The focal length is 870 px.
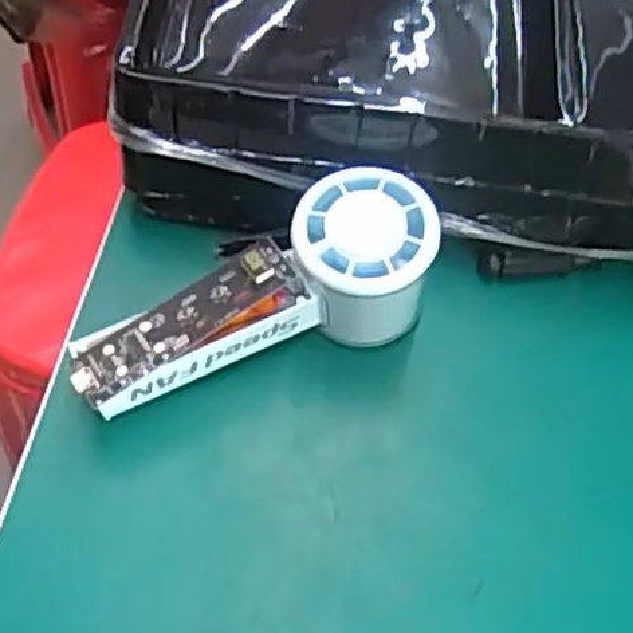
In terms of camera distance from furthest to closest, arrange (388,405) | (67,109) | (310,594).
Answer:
(67,109), (388,405), (310,594)

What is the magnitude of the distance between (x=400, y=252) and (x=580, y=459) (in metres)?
0.12

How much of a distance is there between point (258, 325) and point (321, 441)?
2.24 inches

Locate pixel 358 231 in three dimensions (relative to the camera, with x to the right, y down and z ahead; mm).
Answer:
(17, -33, 342)

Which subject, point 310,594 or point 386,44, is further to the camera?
point 386,44

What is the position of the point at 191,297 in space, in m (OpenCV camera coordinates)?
(-0.048, -0.007, 0.340)

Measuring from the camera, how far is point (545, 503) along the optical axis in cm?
35.6

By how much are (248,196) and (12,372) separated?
39.7 centimetres

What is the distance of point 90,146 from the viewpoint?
799 millimetres

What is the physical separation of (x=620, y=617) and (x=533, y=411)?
91mm

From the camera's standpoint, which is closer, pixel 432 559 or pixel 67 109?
pixel 432 559

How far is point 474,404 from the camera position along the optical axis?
0.38 m

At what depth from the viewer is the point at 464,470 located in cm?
36.3

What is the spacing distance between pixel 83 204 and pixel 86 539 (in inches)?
18.89

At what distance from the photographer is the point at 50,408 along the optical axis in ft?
1.14

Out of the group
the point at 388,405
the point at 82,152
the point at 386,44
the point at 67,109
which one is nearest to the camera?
the point at 388,405

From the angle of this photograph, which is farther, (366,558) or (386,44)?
(386,44)

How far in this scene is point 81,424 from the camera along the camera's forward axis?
35.1 cm

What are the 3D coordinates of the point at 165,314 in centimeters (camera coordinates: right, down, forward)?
(-5.8, -0.1, 33.8)

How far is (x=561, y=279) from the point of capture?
0.41 metres

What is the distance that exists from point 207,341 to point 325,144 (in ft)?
0.32

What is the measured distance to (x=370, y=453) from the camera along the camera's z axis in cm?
36.3

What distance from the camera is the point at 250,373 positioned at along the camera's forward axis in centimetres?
36.9
